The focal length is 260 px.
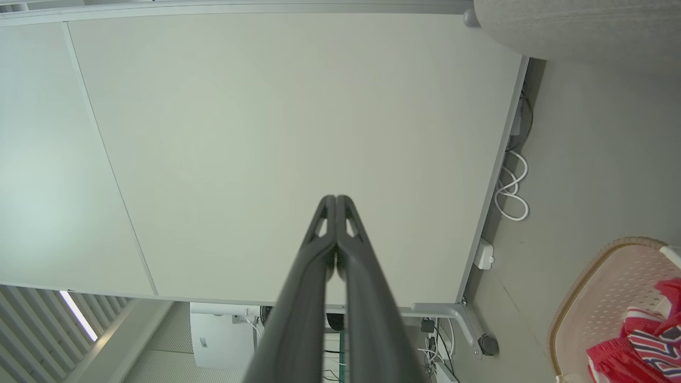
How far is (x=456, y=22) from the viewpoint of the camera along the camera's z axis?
0.599m

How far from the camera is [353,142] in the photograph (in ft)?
2.387

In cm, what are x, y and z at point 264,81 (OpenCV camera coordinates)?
(-19.1, -27.5, 66.2)

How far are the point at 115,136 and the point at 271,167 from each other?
18.00 inches

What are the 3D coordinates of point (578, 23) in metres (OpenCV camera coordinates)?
(0.194, -0.134, 0.197)

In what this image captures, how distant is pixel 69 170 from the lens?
0.785 m

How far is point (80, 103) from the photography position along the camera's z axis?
693 millimetres

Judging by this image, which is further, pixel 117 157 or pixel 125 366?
pixel 125 366

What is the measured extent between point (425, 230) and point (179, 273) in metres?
0.902

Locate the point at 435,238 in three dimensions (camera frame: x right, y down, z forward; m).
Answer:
(0.322, 0.167, 0.863)

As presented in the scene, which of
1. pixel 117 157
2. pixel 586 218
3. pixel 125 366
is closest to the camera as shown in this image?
pixel 586 218

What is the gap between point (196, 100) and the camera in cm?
68.4

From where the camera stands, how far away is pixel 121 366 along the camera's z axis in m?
2.618

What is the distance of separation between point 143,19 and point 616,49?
2.813 feet

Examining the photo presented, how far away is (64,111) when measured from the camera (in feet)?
2.307

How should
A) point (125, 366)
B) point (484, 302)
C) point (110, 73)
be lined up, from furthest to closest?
point (125, 366), point (484, 302), point (110, 73)

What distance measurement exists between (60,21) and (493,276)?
57.20 inches

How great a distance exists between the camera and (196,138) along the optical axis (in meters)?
0.729

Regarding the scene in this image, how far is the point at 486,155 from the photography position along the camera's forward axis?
736 millimetres

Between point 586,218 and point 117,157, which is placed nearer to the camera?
point 586,218

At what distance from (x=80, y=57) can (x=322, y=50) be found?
2.078 ft

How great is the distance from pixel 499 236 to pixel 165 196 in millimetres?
1087

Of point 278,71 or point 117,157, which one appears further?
point 117,157
